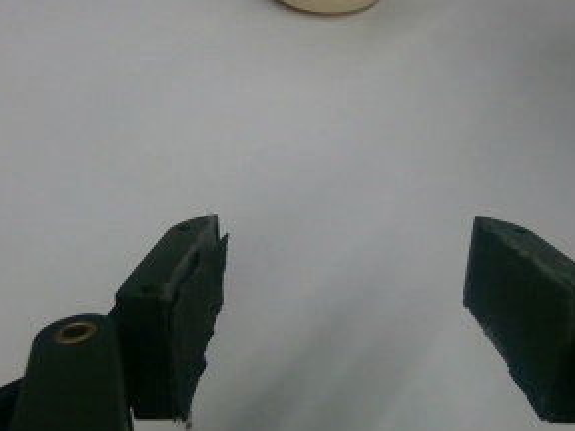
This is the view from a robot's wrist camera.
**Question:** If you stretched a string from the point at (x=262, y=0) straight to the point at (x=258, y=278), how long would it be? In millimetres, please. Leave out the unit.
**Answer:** 218

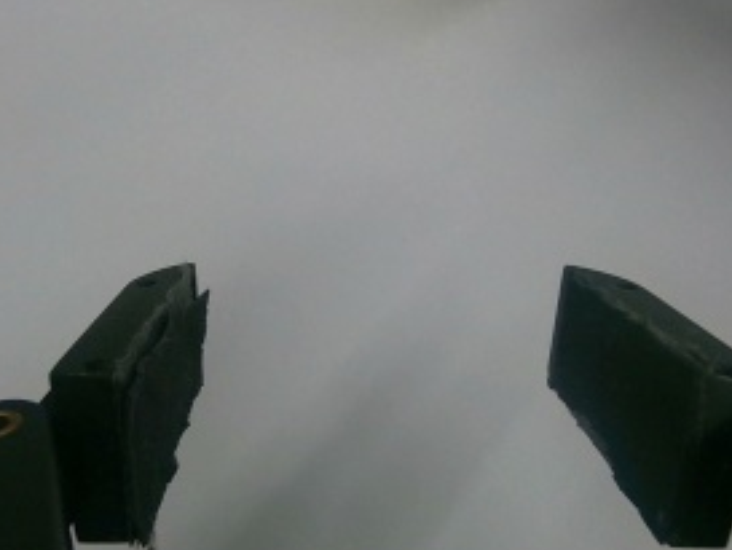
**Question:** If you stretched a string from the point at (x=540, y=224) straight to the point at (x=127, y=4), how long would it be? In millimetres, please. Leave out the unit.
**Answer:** 218

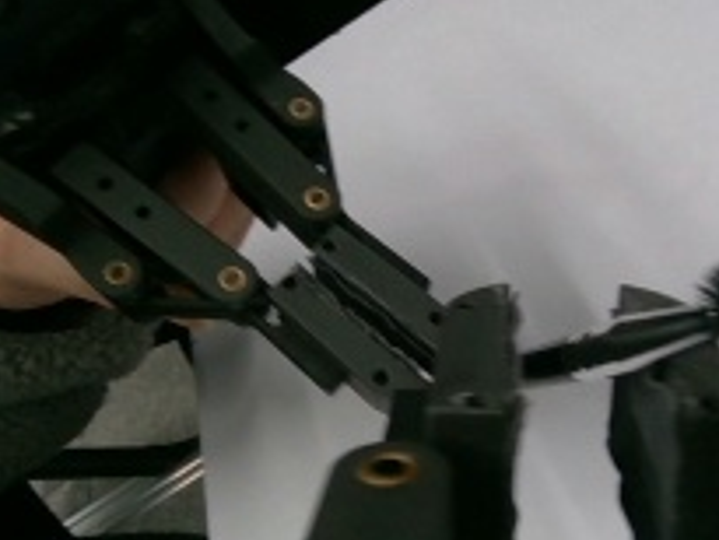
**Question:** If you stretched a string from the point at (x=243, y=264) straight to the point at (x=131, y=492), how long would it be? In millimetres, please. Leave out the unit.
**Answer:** 1360

